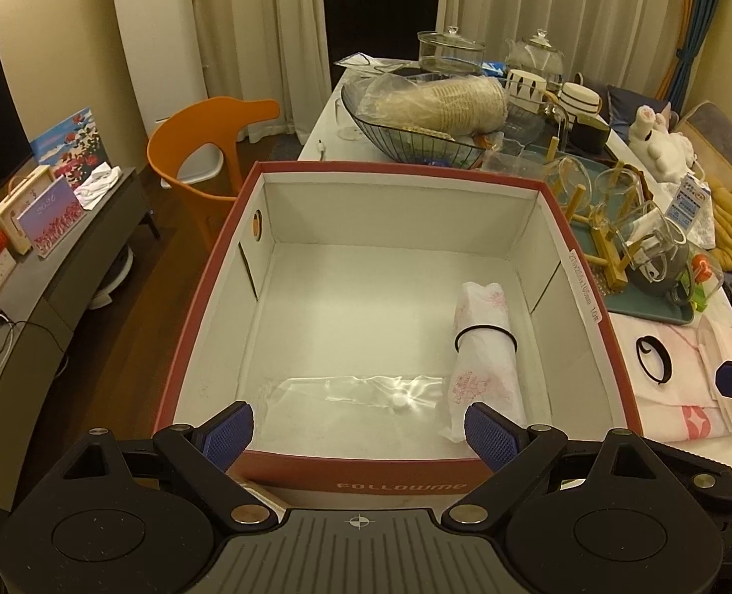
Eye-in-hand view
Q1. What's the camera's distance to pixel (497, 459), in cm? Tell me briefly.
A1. The z-distance from the camera to pixel (497, 459) is 11.1cm.

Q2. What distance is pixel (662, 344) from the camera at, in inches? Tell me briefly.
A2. The camera is separated from pixel (662, 344) by 12.1in.

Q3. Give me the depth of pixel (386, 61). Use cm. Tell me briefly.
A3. Looking through the camera, pixel (386, 61) is about 91.3cm away.

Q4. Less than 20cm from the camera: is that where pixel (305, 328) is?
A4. No

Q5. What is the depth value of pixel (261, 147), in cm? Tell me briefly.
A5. Along the camera's viewing axis, pixel (261, 147) is 195.3cm out.

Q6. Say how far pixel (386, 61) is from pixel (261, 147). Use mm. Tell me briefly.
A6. Measured in 3D, the distance from pixel (386, 61) to pixel (261, 147) is 1238mm.

